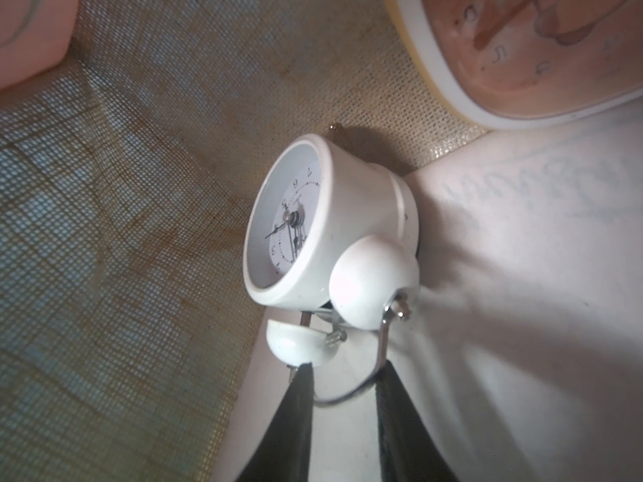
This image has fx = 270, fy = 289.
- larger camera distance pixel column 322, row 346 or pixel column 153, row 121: Pixel column 153, row 121
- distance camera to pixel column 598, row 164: 89 mm
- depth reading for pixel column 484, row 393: 94 mm
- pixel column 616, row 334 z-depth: 75 mm
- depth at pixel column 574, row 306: 83 mm
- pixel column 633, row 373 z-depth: 71 mm
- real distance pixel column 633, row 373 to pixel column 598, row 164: 63 mm
